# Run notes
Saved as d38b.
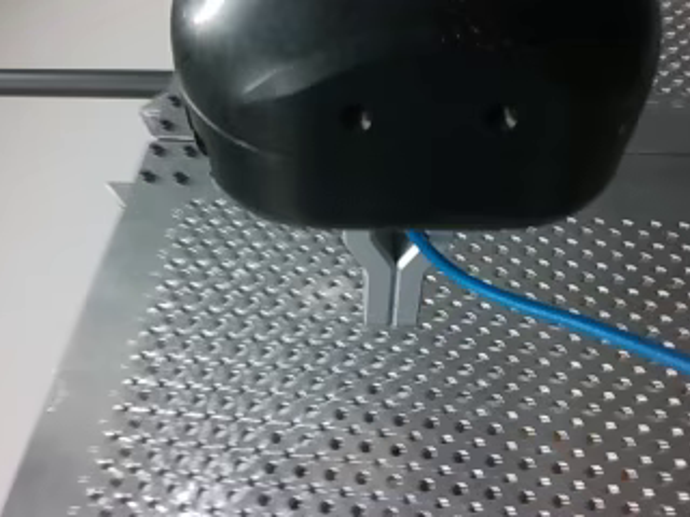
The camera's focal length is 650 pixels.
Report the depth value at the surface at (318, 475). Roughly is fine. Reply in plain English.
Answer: In camera coordinates, the surface at (318, 475) has a depth of 414mm.
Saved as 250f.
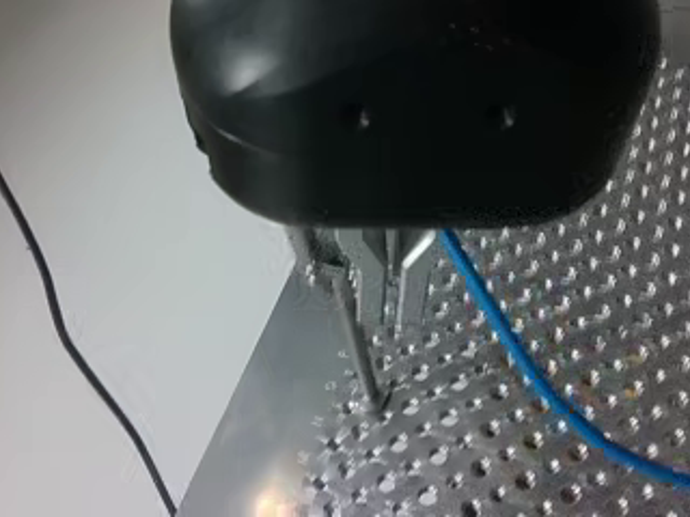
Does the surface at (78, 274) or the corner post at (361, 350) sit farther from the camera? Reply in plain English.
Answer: Of the surface at (78, 274) and the corner post at (361, 350), the camera is farther from the surface at (78, 274).
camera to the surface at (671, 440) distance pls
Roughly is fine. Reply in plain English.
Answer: The scene depth at the surface at (671, 440) is 299mm.
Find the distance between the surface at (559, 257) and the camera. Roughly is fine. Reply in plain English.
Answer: In camera coordinates, the surface at (559, 257) has a depth of 367mm.
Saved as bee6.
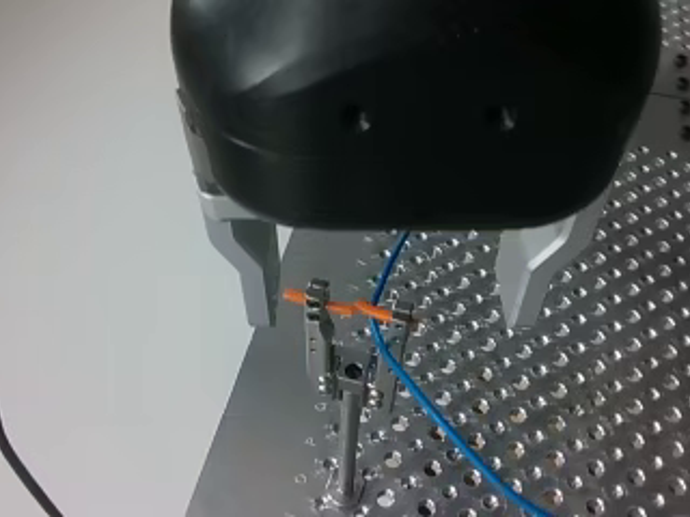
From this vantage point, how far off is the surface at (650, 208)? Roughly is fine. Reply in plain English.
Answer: The surface at (650, 208) appears at a camera distance of 441mm.
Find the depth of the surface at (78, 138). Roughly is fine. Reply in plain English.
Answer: From where the picture was taken, the surface at (78, 138) is about 486mm away.
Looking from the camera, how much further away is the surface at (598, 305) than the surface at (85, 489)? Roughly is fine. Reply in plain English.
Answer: The surface at (598, 305) sits deeper in the scene than the surface at (85, 489), by 70mm.
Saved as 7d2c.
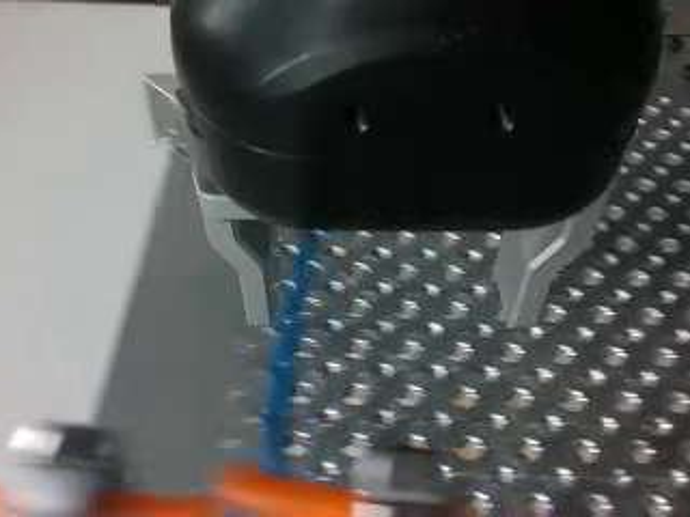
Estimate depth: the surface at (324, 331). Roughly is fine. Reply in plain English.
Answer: The surface at (324, 331) sits 259mm from the camera.
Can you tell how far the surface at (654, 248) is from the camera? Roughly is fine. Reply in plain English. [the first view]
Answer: In camera coordinates, the surface at (654, 248) has a depth of 481mm.
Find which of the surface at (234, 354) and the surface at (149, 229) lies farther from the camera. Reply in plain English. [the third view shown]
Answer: Of the surface at (234, 354) and the surface at (149, 229), the one sitting further away is the surface at (149, 229).
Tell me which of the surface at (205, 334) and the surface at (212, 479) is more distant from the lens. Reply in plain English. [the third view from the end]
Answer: Checking the surface at (205, 334) against the surface at (212, 479), the farther from the camera turns out to be the surface at (205, 334).
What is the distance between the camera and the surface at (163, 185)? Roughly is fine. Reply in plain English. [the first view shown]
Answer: The image puts the surface at (163, 185) at a depth of 562mm.
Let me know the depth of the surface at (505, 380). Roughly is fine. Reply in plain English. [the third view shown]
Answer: From where the picture was taken, the surface at (505, 380) is about 359mm away.
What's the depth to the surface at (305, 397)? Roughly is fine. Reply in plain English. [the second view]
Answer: The surface at (305, 397) has a depth from the camera of 338mm.
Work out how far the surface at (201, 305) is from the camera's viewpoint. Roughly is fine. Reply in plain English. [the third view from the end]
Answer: Looking through the camera, the surface at (201, 305) is about 388mm away.
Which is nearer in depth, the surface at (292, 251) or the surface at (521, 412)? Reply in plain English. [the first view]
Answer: Between the surface at (521, 412) and the surface at (292, 251), the nearer to the camera turns out to be the surface at (521, 412).
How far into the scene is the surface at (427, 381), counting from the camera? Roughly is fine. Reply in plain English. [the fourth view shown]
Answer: The depth of the surface at (427, 381) is 244mm.
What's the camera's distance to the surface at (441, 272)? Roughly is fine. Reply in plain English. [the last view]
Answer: Judging by eye, the surface at (441, 272) is 281mm from the camera.
